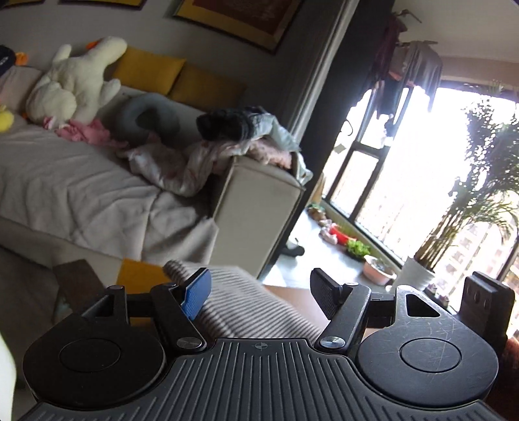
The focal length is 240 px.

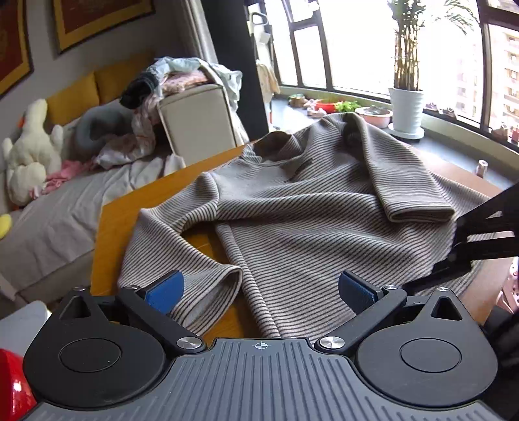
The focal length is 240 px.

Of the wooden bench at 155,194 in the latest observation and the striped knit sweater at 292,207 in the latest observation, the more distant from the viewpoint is the wooden bench.
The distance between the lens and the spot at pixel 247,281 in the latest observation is 21.1 cm.
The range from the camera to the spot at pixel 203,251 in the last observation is 26.7 cm.
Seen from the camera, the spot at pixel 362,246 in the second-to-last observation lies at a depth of 240.8 cm.
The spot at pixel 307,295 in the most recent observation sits 19.4 cm from the camera.
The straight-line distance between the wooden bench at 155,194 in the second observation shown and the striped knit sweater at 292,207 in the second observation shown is 27.1 cm.
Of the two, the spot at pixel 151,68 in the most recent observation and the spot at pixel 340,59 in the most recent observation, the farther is the spot at pixel 340,59 in the most recent observation.
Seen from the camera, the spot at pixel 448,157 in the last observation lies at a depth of 129.3 cm.
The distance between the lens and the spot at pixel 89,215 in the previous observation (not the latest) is 57.8 cm.
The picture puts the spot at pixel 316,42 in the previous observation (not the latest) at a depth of 97.1 cm.
